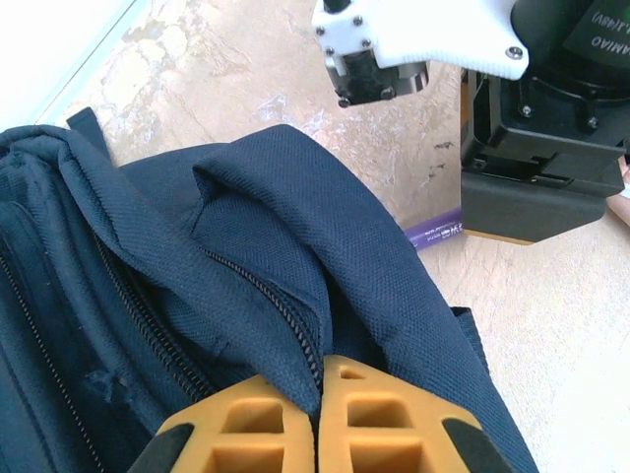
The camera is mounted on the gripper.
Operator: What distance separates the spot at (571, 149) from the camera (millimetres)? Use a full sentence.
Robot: From the viewpoint of this photo, the spot at (571, 149) is 126 millimetres away.
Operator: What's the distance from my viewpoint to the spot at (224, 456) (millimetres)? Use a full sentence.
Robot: The spot at (224, 456) sits 60 millimetres from the camera.
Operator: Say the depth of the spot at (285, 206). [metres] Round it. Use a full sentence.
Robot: From the lens, the spot at (285, 206) is about 0.10 metres away.
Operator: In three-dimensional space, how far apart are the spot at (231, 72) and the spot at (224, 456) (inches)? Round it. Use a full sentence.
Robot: The distance separating the spot at (231, 72) and the spot at (224, 456) is roughly 13 inches.
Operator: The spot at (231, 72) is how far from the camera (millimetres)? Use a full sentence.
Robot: The spot at (231, 72) lies at roughly 326 millimetres from the camera.
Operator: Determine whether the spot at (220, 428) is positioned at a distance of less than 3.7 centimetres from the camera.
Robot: no
